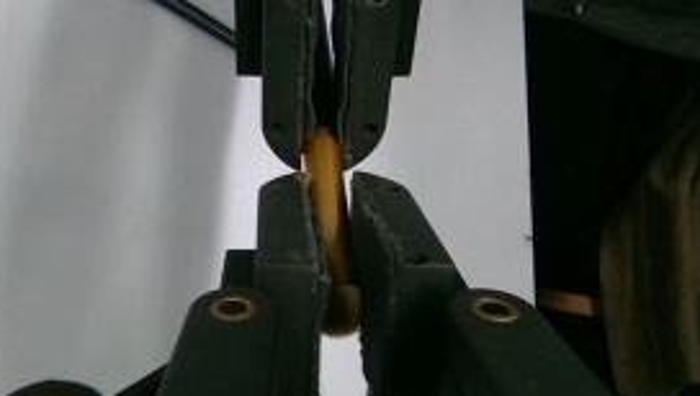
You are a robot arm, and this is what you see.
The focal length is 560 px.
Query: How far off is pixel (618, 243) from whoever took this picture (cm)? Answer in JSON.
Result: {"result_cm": 32.6}
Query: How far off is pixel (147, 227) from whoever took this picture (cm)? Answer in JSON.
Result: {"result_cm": 19.7}
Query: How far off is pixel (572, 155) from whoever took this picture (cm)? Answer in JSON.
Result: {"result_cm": 34.2}
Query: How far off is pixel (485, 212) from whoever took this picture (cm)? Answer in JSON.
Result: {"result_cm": 21.9}
